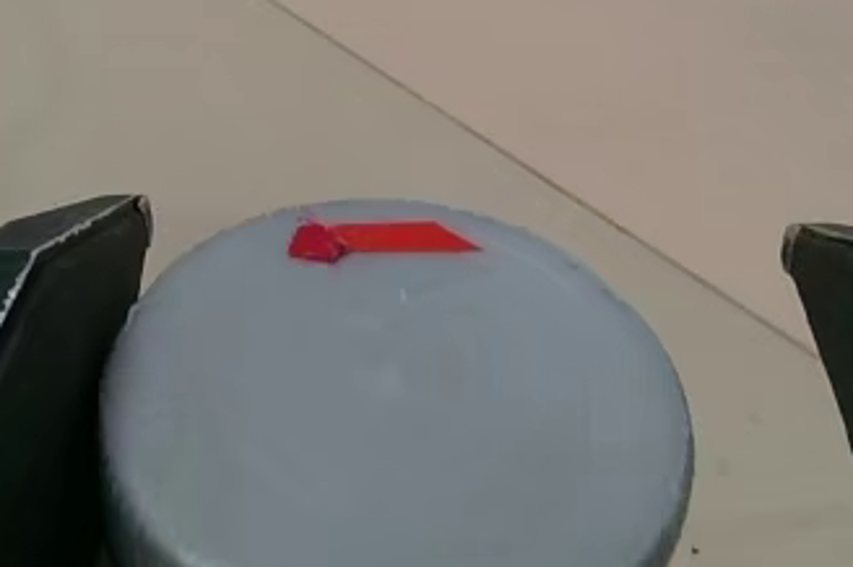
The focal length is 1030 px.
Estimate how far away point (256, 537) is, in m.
0.07
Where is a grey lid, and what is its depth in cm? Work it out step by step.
Position in the image: (391, 417)
Edges: (102, 405), (687, 502)
Size in the image = √((687 − 102)² + (502 − 405)²) = 593 px
True size ≈ 4.3 cm
Distance = focal length × true size / size in the image = 1030 × 4.3 / 593 = 7.5 cm
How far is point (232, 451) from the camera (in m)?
0.07
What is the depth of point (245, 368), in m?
0.08
